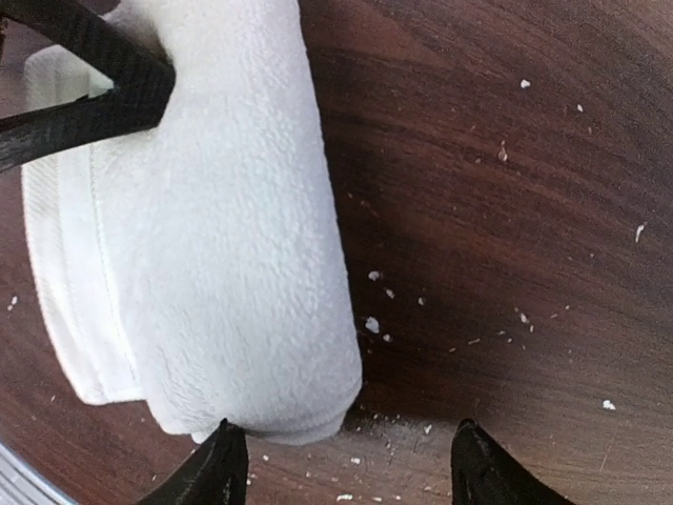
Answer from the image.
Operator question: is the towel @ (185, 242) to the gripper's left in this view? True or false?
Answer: True.
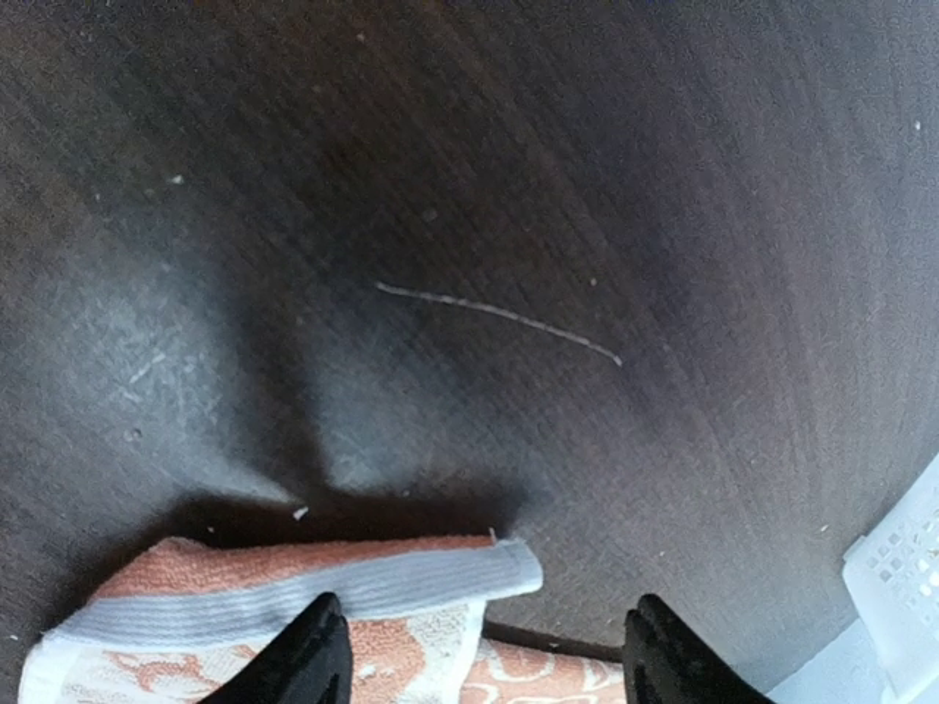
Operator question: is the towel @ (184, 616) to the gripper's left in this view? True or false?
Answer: True.
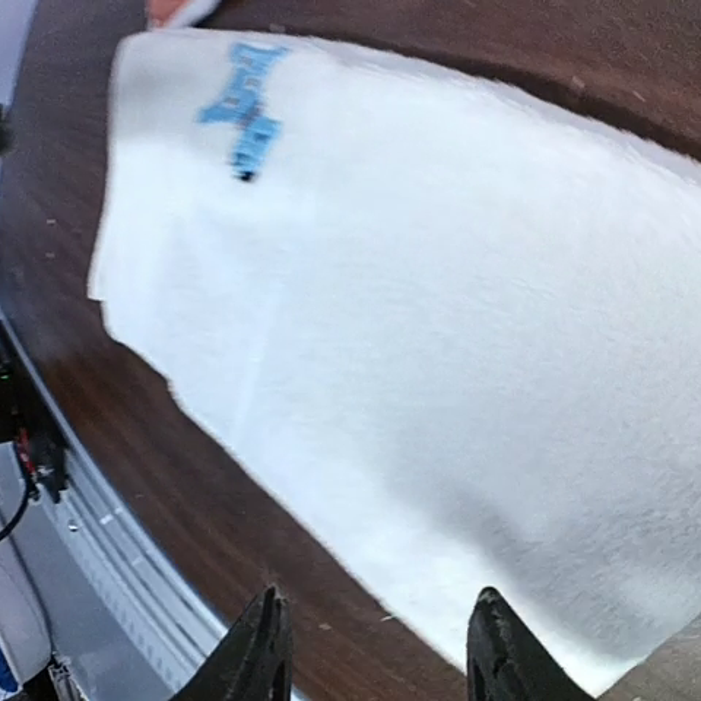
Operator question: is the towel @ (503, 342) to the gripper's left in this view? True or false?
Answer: False.
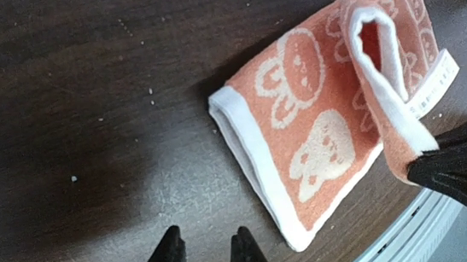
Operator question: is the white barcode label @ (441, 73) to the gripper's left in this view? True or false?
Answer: False.
